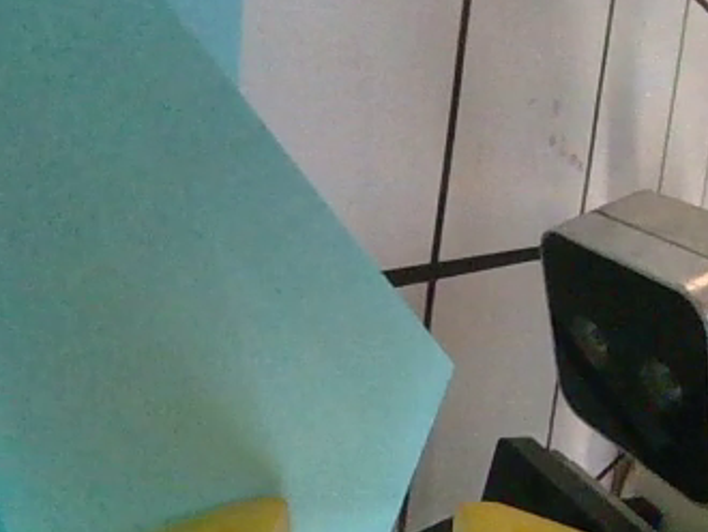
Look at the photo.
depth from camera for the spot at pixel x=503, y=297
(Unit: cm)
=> It's roughly 22.4 centimetres from the lens.
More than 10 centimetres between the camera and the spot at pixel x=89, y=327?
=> No.
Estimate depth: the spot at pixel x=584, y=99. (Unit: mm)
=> Estimated at 252 millimetres.
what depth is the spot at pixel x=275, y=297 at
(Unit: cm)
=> Roughly 9.3 centimetres from the viewpoint.
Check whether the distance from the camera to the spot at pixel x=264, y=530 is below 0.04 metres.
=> No.
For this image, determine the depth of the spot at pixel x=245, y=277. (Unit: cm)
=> Estimated at 9.1 centimetres.
